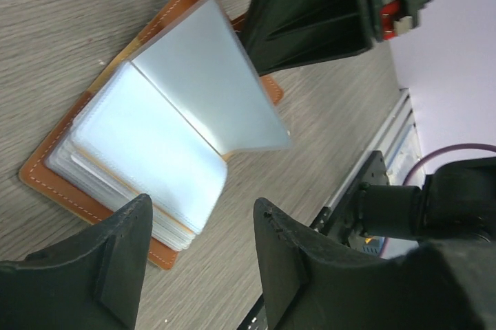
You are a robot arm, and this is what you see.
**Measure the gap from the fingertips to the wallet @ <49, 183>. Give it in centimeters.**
Roughly 7 cm.

